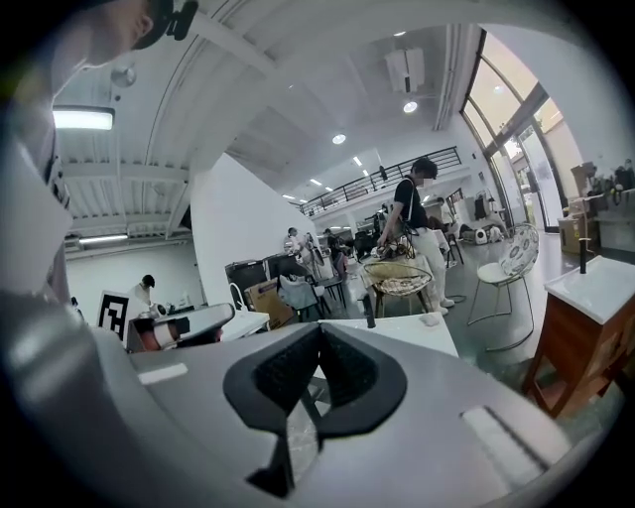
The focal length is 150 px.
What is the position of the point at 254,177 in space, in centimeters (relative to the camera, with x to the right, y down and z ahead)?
(-172.7, -190.9, 348.5)

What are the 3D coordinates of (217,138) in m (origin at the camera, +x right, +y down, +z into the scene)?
(-1.175, -1.279, 1.270)

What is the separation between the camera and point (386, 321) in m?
0.70

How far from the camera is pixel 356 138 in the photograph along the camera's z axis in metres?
5.49

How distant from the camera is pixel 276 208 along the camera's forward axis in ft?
12.96

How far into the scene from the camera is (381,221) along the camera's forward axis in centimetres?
252.0

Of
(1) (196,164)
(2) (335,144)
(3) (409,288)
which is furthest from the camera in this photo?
(2) (335,144)

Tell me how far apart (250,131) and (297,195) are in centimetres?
427.3

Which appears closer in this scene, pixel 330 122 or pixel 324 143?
pixel 330 122

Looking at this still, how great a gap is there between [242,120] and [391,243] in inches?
76.15

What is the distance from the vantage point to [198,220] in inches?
61.10

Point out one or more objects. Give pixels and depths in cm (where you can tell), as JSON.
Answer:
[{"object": "tap", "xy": [368, 310], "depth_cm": 70.2}, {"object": "sink counter", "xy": [417, 331], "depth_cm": 53.0}, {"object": "wooden cabinet", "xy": [581, 347]}]

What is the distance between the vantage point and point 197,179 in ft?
5.11

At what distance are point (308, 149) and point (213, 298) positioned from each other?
7.01m

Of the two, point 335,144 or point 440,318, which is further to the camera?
point 335,144

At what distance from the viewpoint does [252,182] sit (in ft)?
11.05

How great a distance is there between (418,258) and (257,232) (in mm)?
2979

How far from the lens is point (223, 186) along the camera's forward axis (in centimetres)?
253.3
